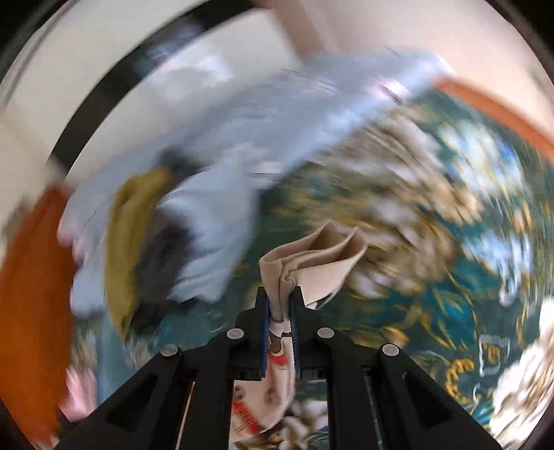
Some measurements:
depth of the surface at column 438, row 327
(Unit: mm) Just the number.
178
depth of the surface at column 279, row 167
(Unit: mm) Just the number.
446
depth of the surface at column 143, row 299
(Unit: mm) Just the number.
329
